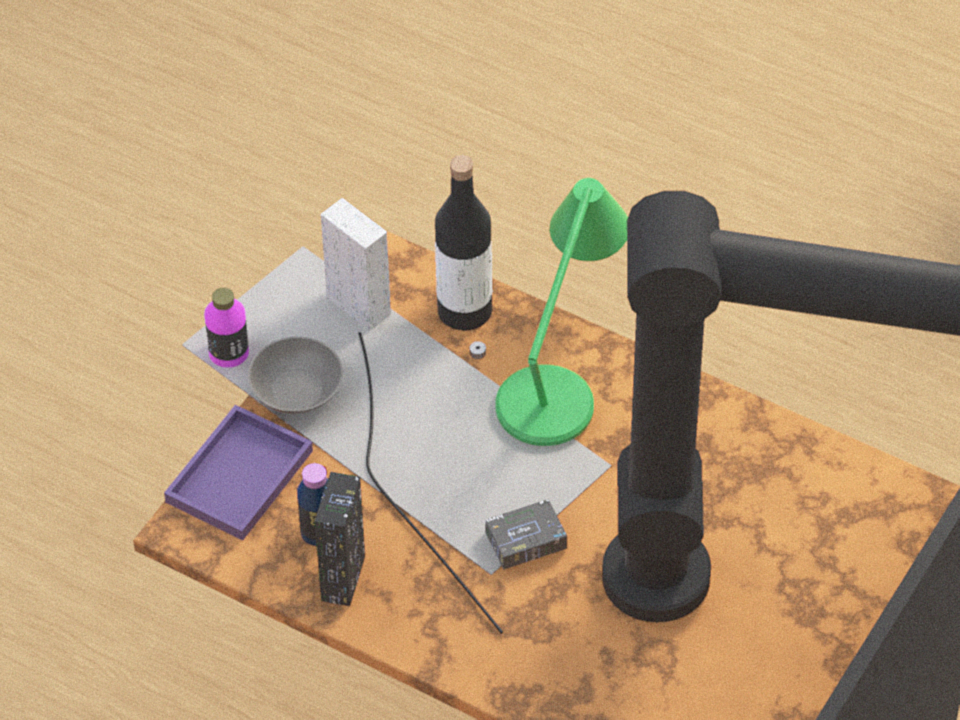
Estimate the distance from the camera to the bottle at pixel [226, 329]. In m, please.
Approximately 4.64 metres.
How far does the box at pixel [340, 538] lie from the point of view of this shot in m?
Approximately 4.34 metres.
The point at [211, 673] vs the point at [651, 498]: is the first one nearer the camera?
No.
